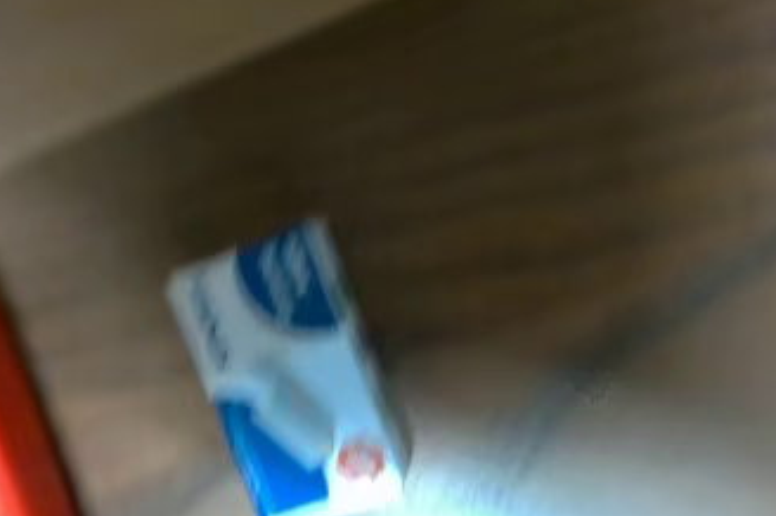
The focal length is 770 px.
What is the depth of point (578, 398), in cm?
15.3
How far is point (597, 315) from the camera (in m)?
0.152
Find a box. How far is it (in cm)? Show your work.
Pixel: (259, 301)
Edge pixels: (242, 248), (341, 514)
Size in pixels = √((341 − 242)² + (514 − 248)²) = 284 px
Real size ≈ 5.3 cm
Depth = focal length × real size / size in pixels = 770 × 5.3 / 284 = 14.4 cm
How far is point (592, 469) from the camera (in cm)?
15.4
